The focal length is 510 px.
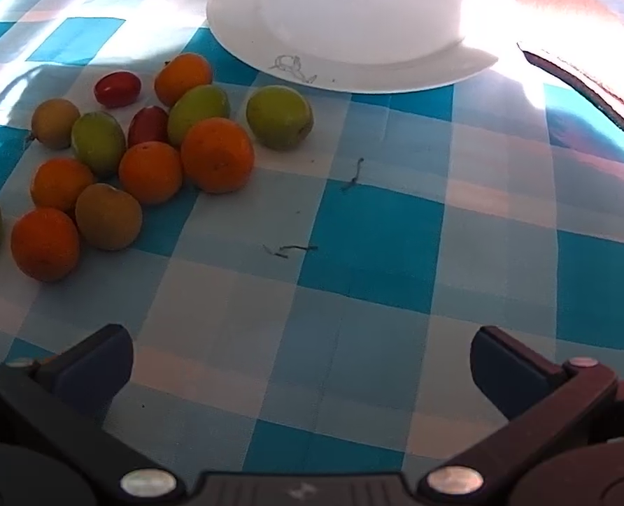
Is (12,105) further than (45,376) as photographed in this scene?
Yes

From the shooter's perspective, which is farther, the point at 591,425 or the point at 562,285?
the point at 562,285

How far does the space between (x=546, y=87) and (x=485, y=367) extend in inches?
9.23

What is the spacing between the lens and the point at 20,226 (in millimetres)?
201

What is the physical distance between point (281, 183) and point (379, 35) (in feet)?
0.428

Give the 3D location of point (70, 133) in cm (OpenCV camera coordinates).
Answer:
(-12.7, -6.1, 24.7)

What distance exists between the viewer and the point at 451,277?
21.8 centimetres

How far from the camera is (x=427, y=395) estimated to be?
0.192 meters

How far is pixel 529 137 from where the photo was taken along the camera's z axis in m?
0.264

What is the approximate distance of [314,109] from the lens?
267 mm

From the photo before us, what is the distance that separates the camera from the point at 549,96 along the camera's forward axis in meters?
0.283

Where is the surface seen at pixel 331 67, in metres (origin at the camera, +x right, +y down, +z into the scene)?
(0.011, -0.101, 0.271)

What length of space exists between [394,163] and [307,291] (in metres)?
0.081

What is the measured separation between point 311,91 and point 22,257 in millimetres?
172

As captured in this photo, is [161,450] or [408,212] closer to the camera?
[161,450]

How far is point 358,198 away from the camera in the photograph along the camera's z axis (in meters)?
0.238

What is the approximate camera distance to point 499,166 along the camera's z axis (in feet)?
0.824
